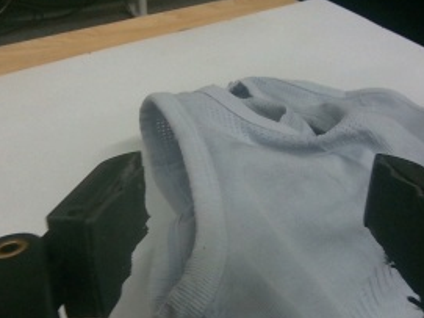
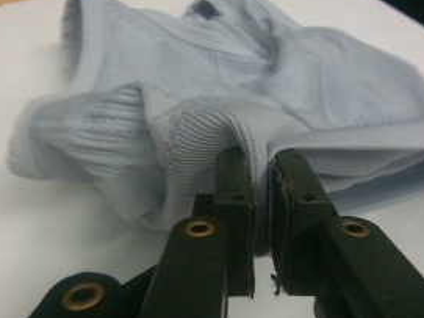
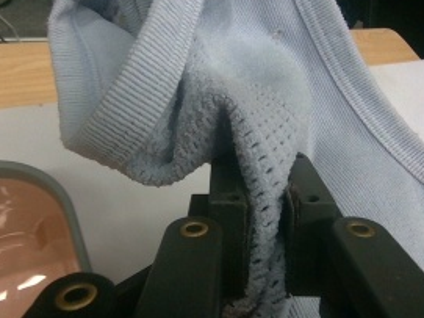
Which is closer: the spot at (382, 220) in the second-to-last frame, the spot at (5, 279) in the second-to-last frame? spot at (5, 279) in the second-to-last frame
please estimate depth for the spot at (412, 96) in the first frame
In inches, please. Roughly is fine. 15
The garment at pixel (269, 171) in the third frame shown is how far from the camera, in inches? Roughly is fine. 3
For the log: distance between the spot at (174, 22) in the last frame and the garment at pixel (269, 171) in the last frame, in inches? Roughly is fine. 2
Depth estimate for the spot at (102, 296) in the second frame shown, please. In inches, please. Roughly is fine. 2
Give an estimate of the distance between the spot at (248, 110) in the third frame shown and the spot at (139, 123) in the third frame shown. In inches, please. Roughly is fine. 1
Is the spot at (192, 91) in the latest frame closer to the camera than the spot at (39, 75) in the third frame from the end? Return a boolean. True
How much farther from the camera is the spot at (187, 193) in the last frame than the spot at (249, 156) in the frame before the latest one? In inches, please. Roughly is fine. 8
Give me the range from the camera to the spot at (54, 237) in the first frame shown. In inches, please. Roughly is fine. 3
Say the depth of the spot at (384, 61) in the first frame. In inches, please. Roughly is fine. 17
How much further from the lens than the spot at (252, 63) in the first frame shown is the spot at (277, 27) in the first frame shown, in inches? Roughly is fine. 3
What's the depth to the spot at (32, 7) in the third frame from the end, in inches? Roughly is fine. 69
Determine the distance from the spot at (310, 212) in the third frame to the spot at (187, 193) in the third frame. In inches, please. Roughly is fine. 9
